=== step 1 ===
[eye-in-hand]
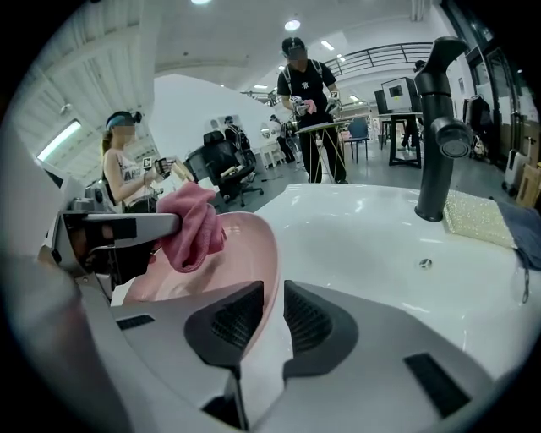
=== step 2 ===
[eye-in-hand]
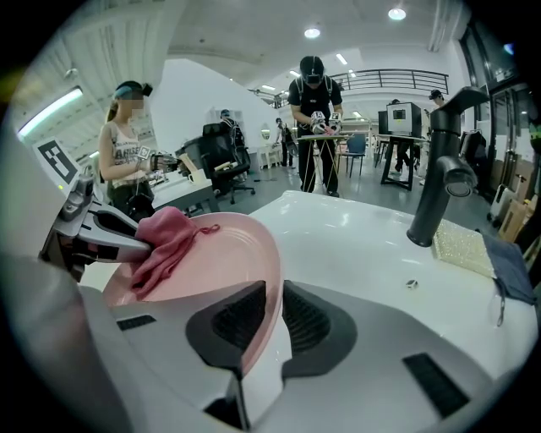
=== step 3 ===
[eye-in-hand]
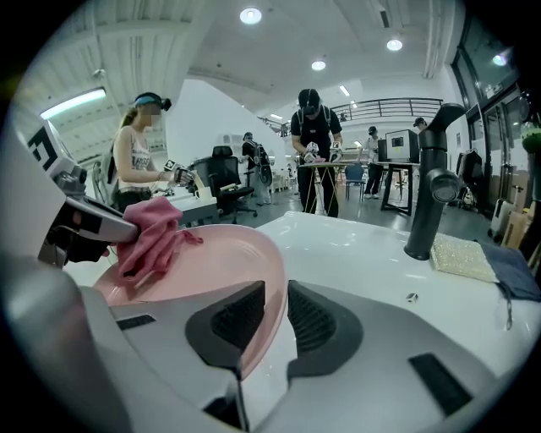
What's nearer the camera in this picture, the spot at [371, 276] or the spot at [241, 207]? the spot at [371, 276]
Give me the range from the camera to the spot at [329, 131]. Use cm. 100 cm
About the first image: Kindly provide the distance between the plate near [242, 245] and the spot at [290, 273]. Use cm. 8 cm
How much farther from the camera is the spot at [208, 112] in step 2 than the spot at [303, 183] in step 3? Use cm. 79 cm
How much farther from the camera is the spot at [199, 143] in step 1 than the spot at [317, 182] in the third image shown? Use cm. 91 cm
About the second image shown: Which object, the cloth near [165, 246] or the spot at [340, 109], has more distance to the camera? the spot at [340, 109]
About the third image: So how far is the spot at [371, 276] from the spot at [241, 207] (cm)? 217 cm
